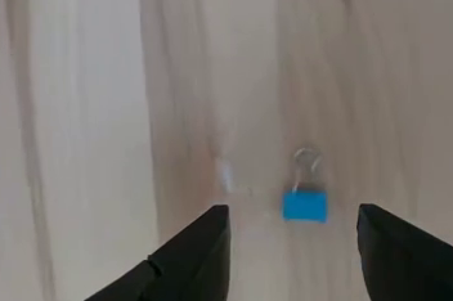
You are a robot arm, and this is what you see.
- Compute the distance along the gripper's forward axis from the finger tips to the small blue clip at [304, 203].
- roughly 3.1 centimetres
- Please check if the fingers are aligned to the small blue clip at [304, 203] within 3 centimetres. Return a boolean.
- true
